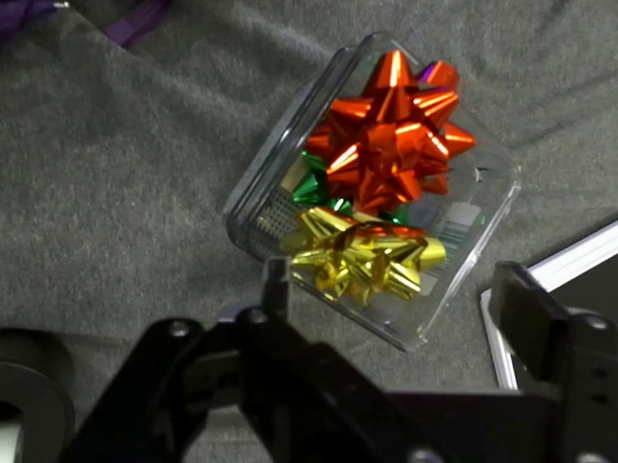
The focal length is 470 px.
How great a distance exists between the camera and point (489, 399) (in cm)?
9.4

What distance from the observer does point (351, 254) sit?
18.5cm

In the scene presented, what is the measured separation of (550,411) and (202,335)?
0.246ft

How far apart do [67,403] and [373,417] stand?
0.17m

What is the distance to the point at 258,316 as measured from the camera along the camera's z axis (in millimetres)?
118

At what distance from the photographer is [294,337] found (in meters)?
0.11

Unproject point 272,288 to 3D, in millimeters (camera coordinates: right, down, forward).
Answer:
(-11, 17, 137)

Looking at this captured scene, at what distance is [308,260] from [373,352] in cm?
15.7

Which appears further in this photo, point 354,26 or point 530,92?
point 530,92

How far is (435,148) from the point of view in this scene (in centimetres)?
18.0

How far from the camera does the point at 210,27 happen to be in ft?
0.83

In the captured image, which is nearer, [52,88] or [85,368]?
[52,88]

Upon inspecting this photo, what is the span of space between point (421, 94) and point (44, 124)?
180 mm

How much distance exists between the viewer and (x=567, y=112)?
0.36 metres

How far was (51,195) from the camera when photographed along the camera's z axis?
0.24 m

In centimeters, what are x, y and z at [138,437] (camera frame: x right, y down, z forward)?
(-2.9, 3.5, 8.0)

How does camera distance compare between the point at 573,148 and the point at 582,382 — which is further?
the point at 573,148

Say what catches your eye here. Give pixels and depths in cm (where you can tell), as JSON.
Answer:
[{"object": "gold gift bow", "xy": [362, 260], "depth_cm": 18.6}, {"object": "clear storage container", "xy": [259, 193]}]
